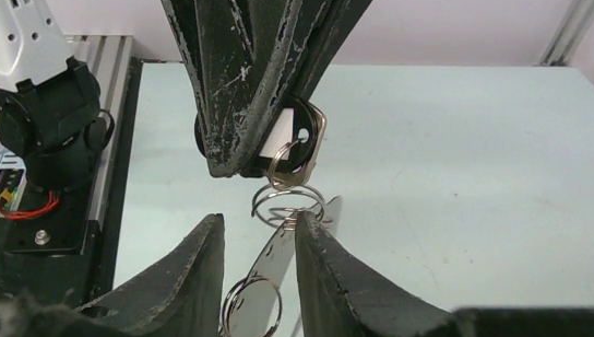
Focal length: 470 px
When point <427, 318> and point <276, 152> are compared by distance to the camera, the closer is point <427, 318>.
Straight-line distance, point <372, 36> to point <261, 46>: 0.703 meters.
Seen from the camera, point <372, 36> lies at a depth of 0.791 meters.
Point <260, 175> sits 0.138 meters from the camera.
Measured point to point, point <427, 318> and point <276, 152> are 0.076 meters apart.
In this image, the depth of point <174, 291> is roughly 0.083 meters.
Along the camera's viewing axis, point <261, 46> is 0.126 meters out.
